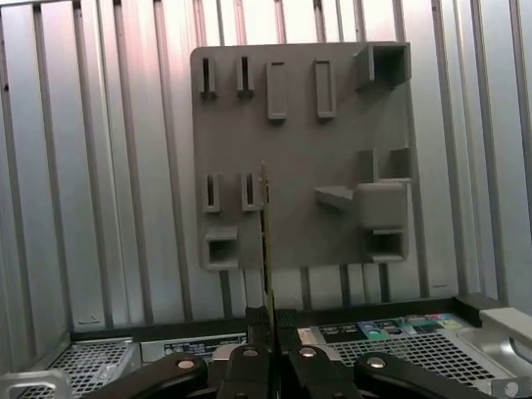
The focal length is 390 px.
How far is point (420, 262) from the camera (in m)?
0.388
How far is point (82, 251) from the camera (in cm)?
38.2
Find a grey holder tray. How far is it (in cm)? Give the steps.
Location: (316, 112)
Opposite edges: (299, 44), (308, 265)
Span in the image = √((308 - 299)² + (265 - 44)²) = 221 px
Actual span ≈ 21.6 cm
Distance = focal length · actual span / span in the image = 390 · 21.6 / 221 = 38.1 cm
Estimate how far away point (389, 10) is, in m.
0.386
